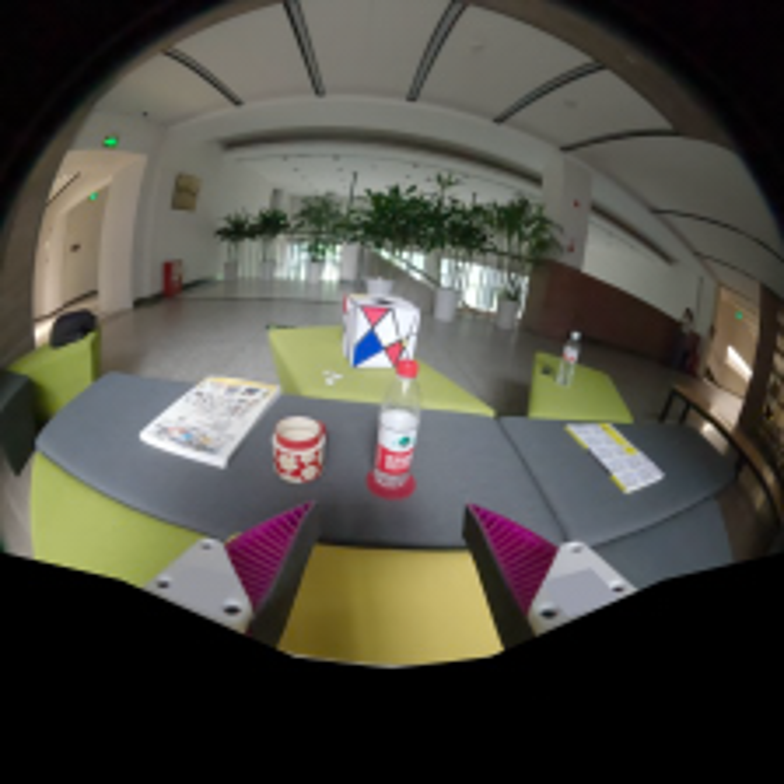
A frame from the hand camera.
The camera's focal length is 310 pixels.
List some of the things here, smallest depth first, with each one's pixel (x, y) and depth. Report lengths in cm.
plastic bottle: [400, 407]; 45.7 cm
red patterned cup: [299, 442]; 47.3 cm
red coaster: [407, 488]; 53.3 cm
magazine: [211, 421]; 59.9 cm
magazine: [628, 467]; 62.8 cm
colorful geometric box: [379, 330]; 96.5 cm
plastic bottle: [568, 358]; 113.1 cm
green potted plant: [523, 232]; 338.1 cm
green potted plant: [467, 229]; 342.9 cm
framed picture: [183, 197]; 343.0 cm
red fire extinguisher box: [173, 271]; 369.1 cm
green potted plant: [232, 229]; 495.2 cm
green potted plant: [267, 225]; 507.2 cm
green potted plant: [320, 218]; 521.2 cm

